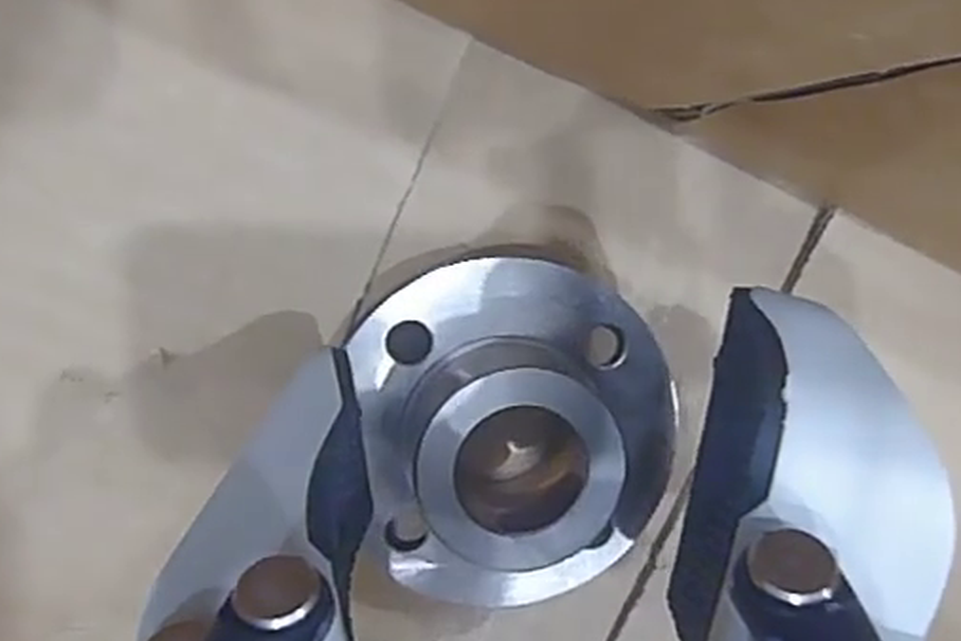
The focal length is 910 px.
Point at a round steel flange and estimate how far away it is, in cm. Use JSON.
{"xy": [514, 395], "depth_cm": 12.7}
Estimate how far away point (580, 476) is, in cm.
13.3
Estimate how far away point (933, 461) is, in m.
0.098
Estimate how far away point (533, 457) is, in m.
0.135
